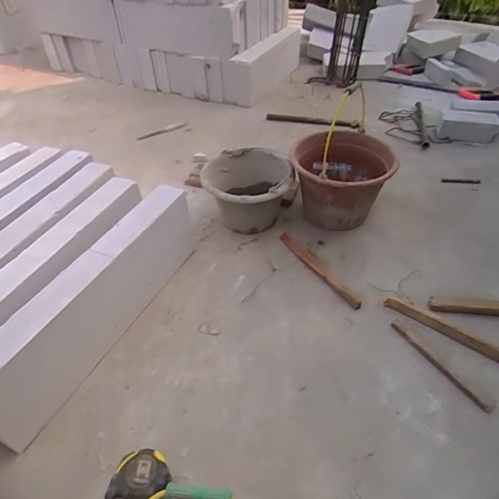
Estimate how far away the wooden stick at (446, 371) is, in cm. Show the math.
Opposite edges: (394, 320), (493, 410)
Actual size ~ 26.6 cm
Size in the image = sqrt((493 - 394)**2 + (410 - 320)**2) = 134 px
Focal length ~ 390 px
Depth = focal length * actual size / size in the image = 390 * 26.6 / 134 = 77.4 cm
